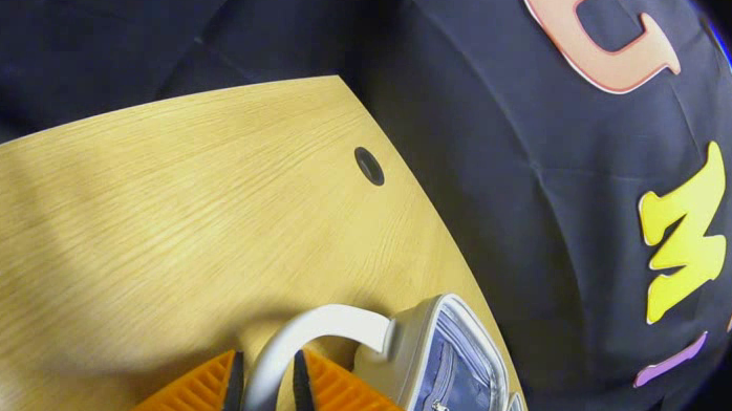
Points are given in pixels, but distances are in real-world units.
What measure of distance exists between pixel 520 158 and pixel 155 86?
62.1 centimetres

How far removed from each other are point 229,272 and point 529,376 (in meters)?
0.817

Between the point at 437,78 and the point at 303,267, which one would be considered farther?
the point at 437,78

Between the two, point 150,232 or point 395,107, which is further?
point 395,107

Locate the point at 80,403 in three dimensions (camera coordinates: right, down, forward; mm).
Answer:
(-92, 80, 62)

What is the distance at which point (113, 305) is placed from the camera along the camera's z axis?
0.093 m

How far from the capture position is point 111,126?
0.398ft

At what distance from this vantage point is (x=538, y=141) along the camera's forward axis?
1.437 feet

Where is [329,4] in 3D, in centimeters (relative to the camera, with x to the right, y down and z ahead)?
(-3.1, -34.3, 41.8)

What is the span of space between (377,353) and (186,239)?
12.3 cm

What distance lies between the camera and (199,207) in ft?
0.493

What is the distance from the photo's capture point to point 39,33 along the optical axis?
0.767 feet

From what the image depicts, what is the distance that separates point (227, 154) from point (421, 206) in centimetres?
31.1

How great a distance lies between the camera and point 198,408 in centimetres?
7.5

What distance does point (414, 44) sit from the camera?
16.57 inches

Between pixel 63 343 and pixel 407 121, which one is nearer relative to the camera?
pixel 63 343

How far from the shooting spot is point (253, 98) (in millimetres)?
234
